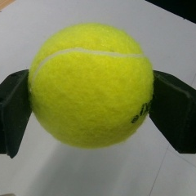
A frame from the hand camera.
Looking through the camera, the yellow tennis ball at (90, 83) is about 81 mm away.
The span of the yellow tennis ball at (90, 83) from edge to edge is 67 mm.
